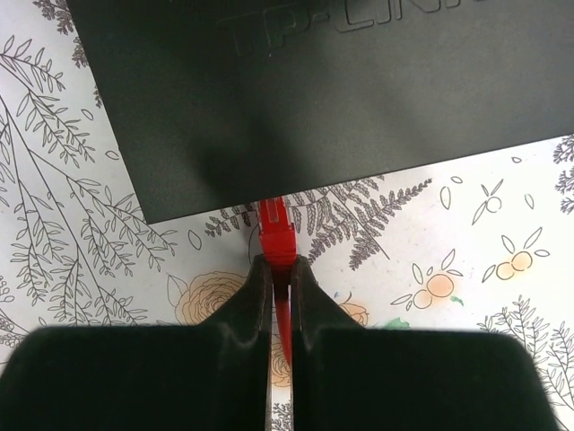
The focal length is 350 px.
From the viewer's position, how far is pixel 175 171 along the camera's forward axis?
0.11m

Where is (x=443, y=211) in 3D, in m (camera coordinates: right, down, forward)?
(0.065, -0.003, 0.146)

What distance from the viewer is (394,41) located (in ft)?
0.34

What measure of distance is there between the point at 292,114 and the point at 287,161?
0.01 m

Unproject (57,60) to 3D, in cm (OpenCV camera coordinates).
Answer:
(-8.3, -5.7, 12.6)

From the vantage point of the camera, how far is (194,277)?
15.4cm

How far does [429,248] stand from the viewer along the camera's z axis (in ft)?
0.50

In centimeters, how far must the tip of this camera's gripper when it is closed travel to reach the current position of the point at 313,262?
1.3

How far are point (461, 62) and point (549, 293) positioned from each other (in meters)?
0.12

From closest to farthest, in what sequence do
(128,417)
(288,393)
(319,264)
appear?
(128,417) → (319,264) → (288,393)

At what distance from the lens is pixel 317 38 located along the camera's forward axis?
0.10m

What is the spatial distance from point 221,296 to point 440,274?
0.322 feet

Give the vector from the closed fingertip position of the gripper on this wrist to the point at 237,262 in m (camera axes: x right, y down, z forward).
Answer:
(-0.020, 0.000, 0.003)

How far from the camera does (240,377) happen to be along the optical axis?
0.05m

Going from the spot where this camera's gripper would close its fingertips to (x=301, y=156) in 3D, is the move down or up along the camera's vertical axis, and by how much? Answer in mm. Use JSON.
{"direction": "up", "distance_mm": 39}

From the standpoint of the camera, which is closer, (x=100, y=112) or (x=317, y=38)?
(x=317, y=38)

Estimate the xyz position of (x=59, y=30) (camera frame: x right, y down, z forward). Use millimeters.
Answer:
(-80, -66, 122)

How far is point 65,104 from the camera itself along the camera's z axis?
0.428 feet

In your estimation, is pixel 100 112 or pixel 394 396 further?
pixel 100 112

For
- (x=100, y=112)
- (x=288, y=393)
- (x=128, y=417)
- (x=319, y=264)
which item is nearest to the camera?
(x=128, y=417)

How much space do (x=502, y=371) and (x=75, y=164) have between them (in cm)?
15.2

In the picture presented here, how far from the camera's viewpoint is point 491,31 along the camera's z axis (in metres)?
0.10

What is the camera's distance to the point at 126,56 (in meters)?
0.10

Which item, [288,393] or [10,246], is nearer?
[10,246]

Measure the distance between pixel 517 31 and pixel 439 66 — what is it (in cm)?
2.4

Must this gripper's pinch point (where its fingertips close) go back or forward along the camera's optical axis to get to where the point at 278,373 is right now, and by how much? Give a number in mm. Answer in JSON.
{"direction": "forward", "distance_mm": 23}

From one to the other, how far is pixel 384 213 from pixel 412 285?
0.04 meters
